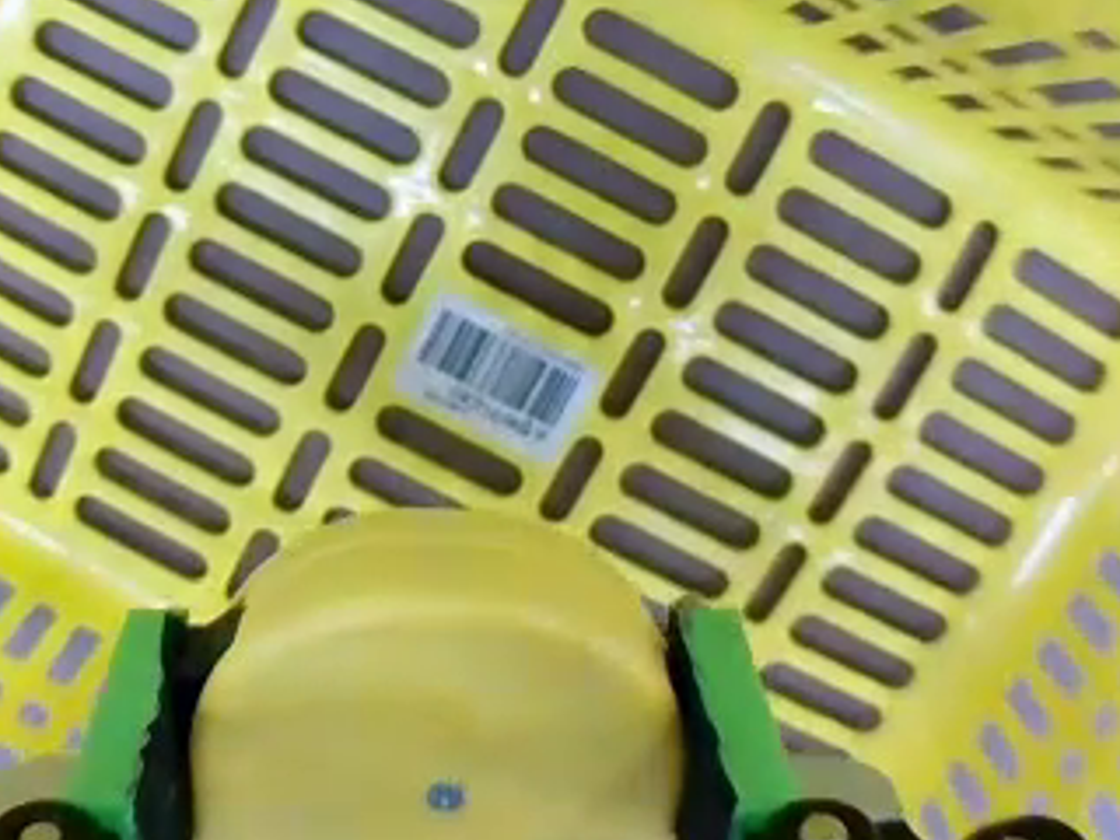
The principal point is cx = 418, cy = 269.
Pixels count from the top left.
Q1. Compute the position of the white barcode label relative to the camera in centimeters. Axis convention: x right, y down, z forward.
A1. [2.3, 2.5, 27.5]

